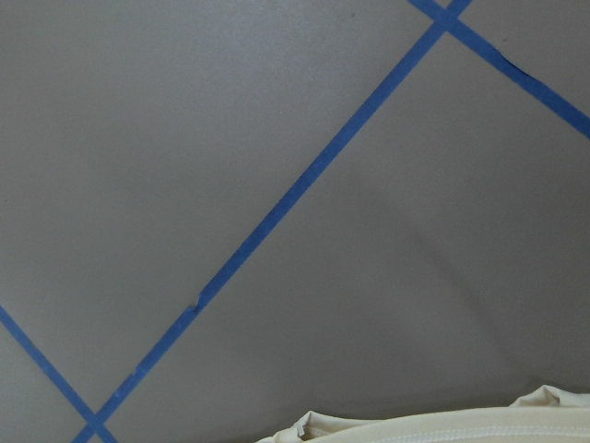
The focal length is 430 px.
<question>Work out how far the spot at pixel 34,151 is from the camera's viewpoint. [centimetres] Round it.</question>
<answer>36 centimetres.</answer>
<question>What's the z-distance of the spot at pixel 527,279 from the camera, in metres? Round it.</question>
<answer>0.27 metres.</answer>
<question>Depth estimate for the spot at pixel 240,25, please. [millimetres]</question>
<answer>318 millimetres.</answer>
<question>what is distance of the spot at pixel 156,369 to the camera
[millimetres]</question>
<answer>326 millimetres.</answer>
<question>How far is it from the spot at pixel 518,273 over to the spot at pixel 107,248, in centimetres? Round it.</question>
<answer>30 centimetres.</answer>
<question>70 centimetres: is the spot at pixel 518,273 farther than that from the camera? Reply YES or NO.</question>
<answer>NO.</answer>
